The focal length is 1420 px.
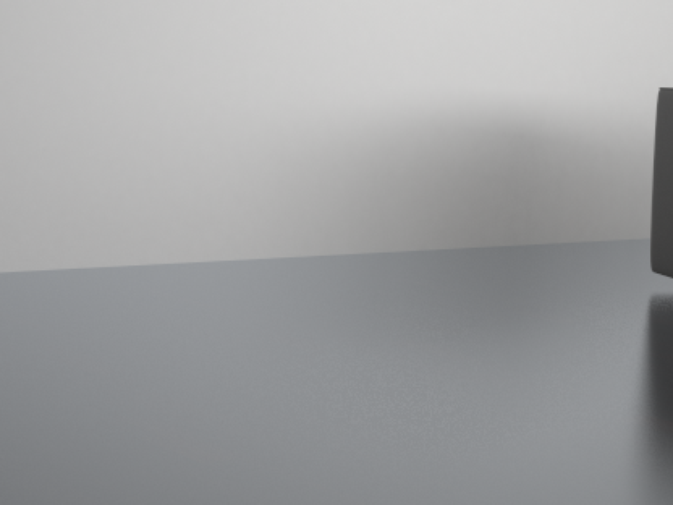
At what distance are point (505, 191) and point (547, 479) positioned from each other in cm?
349

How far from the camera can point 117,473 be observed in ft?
7.60

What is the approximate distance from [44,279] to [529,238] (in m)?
2.21

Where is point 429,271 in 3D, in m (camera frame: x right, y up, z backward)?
(0.32, -0.06, -4.90)

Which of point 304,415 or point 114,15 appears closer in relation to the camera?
point 304,415

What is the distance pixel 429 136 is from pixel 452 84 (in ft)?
0.75

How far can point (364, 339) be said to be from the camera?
3552mm

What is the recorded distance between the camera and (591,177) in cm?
604

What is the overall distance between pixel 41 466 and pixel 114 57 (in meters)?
2.49

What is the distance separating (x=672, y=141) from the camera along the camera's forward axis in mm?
4512

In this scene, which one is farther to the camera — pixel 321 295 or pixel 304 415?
pixel 321 295

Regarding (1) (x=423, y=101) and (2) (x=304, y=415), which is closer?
(2) (x=304, y=415)

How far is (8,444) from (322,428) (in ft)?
1.75

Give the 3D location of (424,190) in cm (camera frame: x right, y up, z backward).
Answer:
(34, 24, -549)

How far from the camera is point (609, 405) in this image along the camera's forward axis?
2.88m

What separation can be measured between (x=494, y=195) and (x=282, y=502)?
3.65 meters

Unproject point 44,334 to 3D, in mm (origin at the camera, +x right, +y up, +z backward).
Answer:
(-675, -181, -3490)

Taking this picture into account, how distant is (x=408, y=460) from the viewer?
2.43 m

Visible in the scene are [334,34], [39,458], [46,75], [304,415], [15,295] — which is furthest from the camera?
[334,34]

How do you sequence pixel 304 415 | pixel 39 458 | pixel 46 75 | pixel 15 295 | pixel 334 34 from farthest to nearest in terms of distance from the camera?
pixel 334 34
pixel 46 75
pixel 15 295
pixel 304 415
pixel 39 458

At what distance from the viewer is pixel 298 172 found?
16.8 ft

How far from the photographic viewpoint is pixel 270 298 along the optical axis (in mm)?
4158

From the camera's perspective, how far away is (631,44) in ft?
20.1
